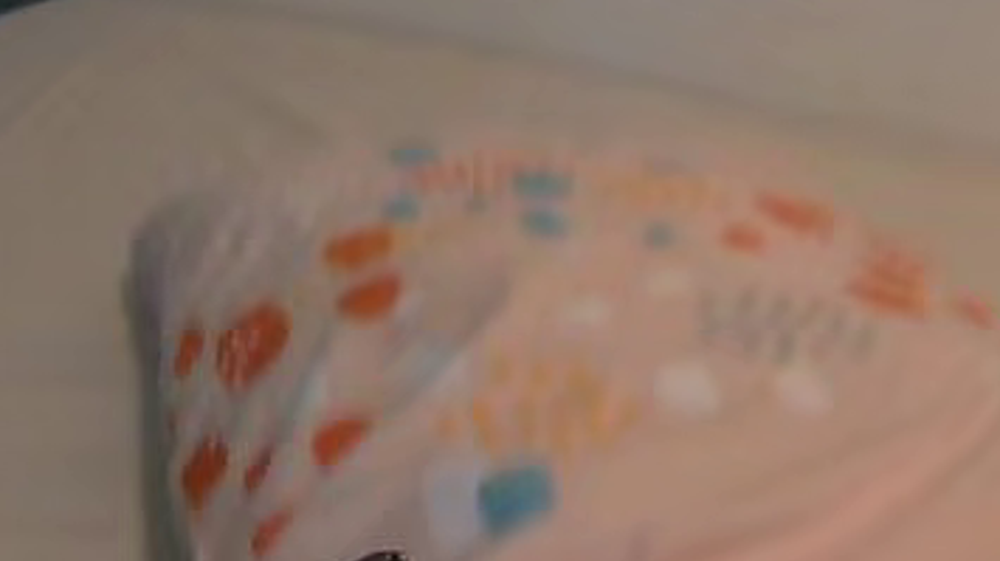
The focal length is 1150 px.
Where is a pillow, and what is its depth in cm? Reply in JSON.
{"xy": [592, 381], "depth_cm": 35.4}
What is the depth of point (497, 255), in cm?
43.0
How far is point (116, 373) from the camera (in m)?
0.566
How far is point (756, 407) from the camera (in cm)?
35.0
